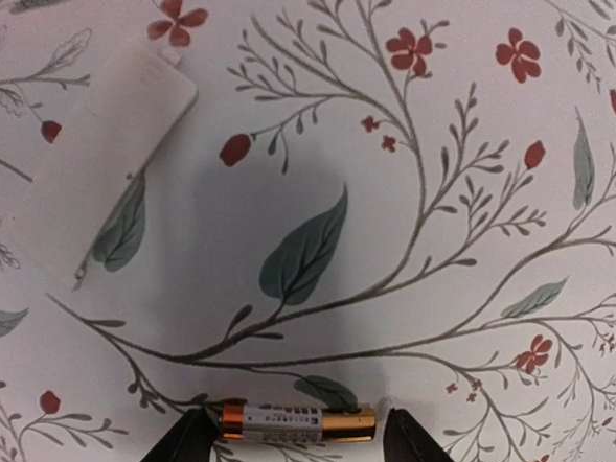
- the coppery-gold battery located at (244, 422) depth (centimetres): 9
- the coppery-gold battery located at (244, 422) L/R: left
